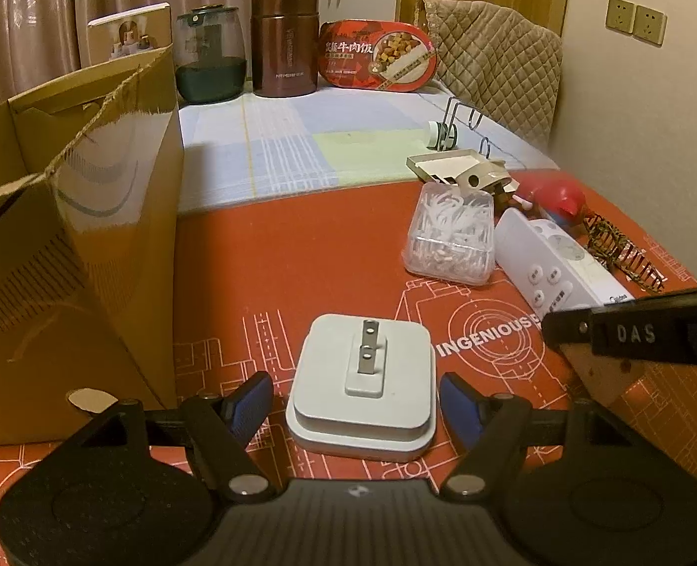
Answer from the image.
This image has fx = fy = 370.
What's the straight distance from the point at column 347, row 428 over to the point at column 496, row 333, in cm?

~11.8 cm

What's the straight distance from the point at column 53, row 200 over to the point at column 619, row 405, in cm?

~26.6 cm

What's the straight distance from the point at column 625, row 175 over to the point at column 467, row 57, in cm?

~48.3 cm

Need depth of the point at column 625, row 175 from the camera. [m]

~0.701 m

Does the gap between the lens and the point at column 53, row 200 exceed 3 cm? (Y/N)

Y

